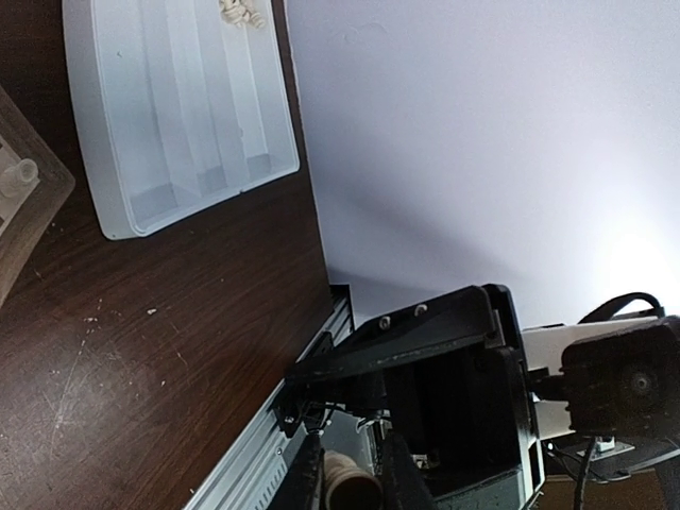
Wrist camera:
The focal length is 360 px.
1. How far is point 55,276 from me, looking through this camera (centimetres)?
18.4 centimetres
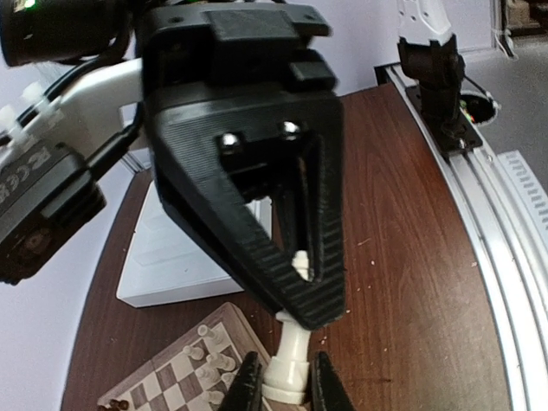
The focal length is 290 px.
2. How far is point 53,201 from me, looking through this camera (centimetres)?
7.3 centimetres
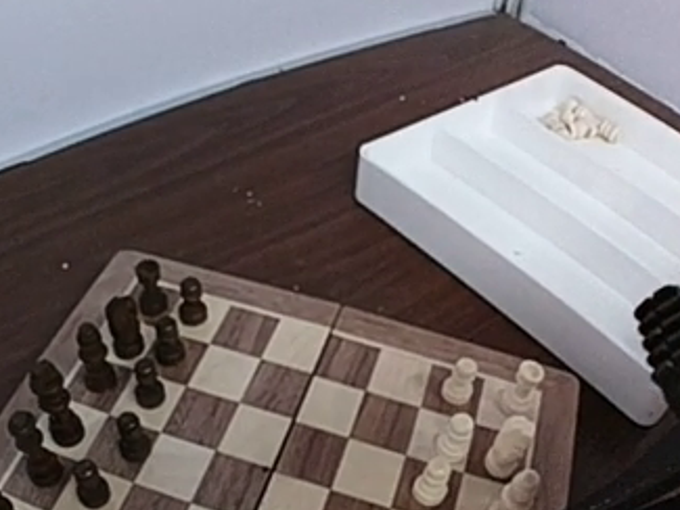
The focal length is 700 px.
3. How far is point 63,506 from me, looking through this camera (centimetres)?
29.4 centimetres
